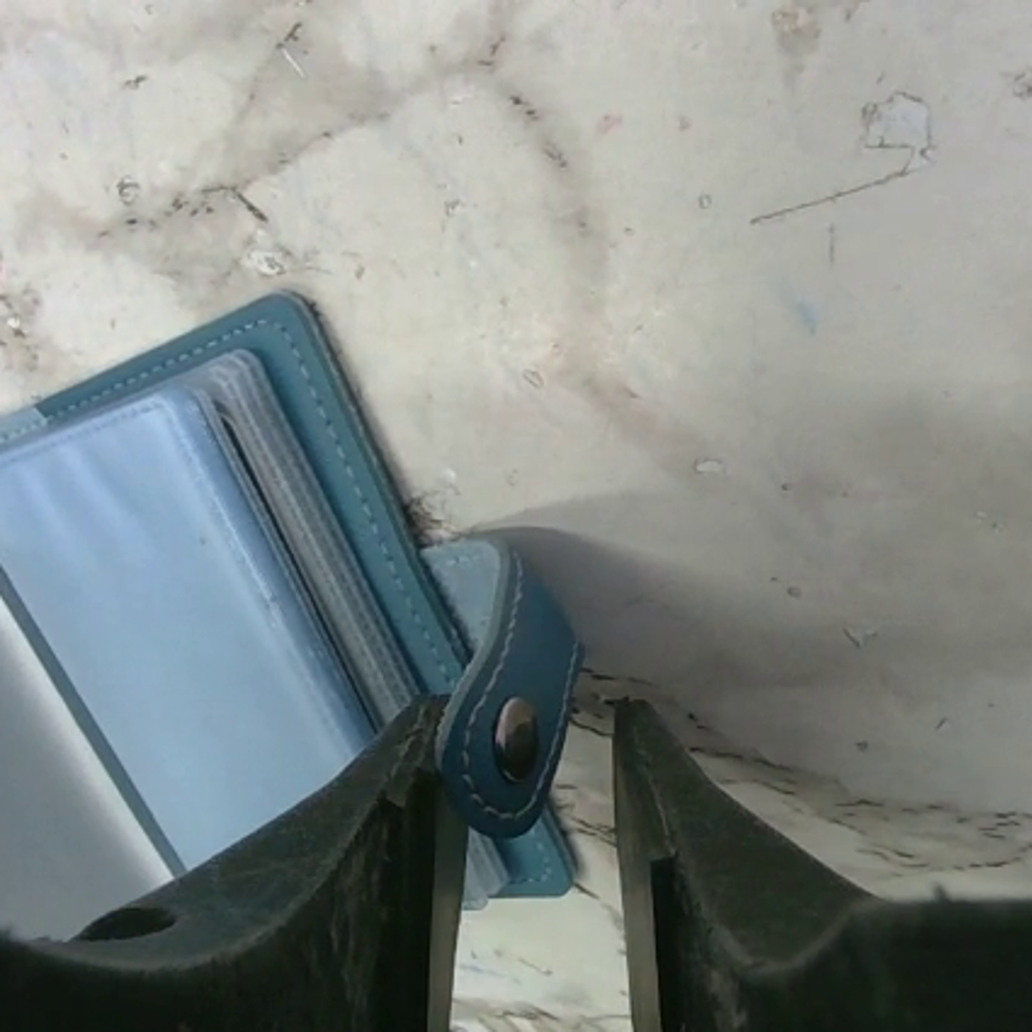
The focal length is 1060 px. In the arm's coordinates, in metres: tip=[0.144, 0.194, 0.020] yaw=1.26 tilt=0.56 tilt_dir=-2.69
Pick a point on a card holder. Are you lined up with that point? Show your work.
Card holder: at (100, 620)
Where the gripper would land: (564, 689)
Error right in the picture ≈ -0.072 m
Error up in the picture ≈ 0.005 m
Picture right, in the arm's axes = (cos(yaw), sin(yaw)) = (cos(1.26), sin(1.26)) = (0.306, 0.952)
Picture up, in the arm's axes = (-sin(yaw), cos(yaw)) = (-0.952, 0.306)
Move = error right · picture right + error up · picture up = -0.072 · (0.306, 0.952) + 0.005 · (-0.952, 0.306) = (-0.027, -0.067) m
Target = tip + move = (0.144, 0.194) + (-0.027, -0.067) = (0.117, 0.127) m
Distance to move = √((-0.027)² + (-0.067)²) = 0.072 m
Lined up (within 0.02 m)? 0.072 ≥ 0.02, so no
